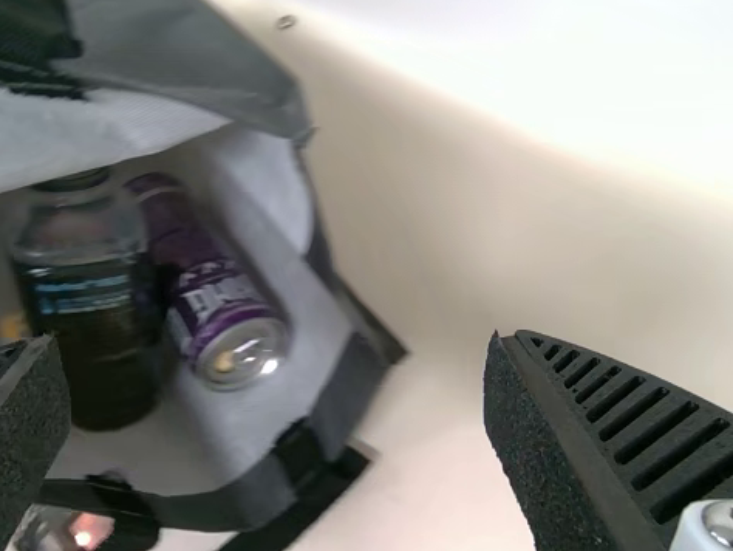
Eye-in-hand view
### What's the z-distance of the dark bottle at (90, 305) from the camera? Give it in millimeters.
274 millimetres

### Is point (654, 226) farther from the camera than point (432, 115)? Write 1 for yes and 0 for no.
0

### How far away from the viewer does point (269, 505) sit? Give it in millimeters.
307 millimetres

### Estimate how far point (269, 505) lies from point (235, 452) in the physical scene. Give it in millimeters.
38 millimetres

